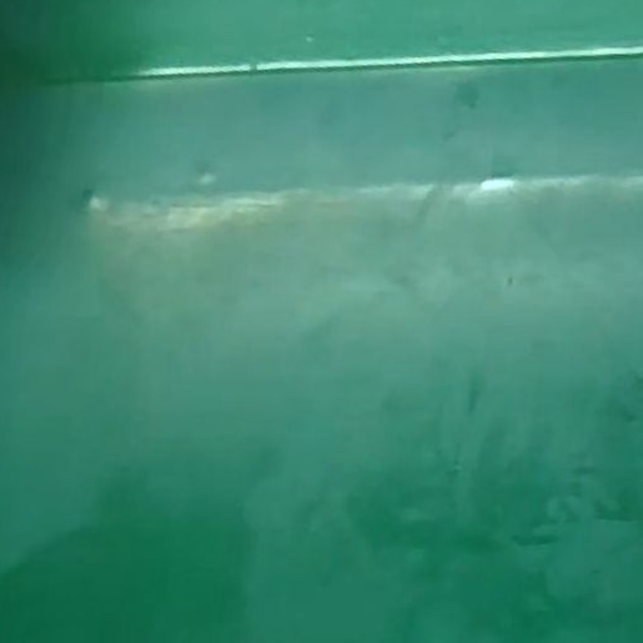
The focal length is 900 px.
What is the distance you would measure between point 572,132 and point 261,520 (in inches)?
7.92

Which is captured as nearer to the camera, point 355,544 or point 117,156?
point 355,544

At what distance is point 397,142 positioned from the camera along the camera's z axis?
14.68 inches

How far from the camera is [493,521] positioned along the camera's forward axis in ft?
1.139

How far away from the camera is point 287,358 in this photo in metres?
0.368

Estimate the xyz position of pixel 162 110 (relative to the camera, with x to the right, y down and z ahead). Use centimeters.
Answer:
(-6.3, -8.6, 39.6)

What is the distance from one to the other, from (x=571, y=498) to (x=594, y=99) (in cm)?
16.4

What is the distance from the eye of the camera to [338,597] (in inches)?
14.01

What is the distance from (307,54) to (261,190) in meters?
0.065

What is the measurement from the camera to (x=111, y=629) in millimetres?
369

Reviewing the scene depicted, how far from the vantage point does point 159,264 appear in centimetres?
38.4

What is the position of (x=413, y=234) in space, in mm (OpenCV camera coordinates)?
(38, -35, 367)

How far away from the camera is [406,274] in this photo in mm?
367

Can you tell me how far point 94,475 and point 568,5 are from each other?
280 mm

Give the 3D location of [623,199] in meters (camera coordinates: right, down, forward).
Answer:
(0.123, -0.050, 0.354)

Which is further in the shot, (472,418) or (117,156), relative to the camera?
(117,156)

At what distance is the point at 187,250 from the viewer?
0.382 metres

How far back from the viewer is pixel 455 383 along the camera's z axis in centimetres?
35.8

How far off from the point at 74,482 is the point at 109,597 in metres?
0.048

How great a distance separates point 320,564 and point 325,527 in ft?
0.049
